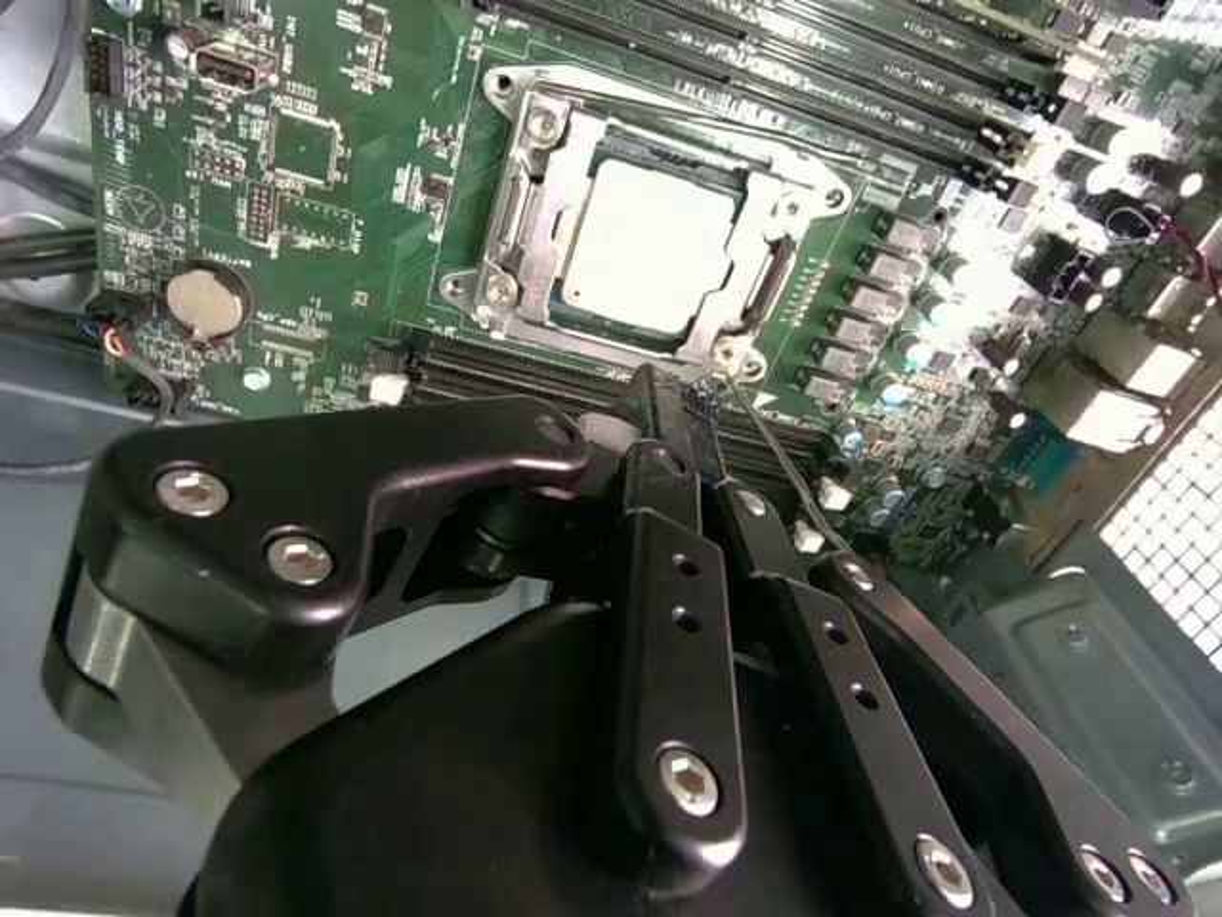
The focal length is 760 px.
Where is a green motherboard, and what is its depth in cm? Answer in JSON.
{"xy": [319, 167], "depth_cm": 19.6}
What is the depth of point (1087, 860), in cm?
7.8
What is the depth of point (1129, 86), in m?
0.197
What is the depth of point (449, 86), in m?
0.187
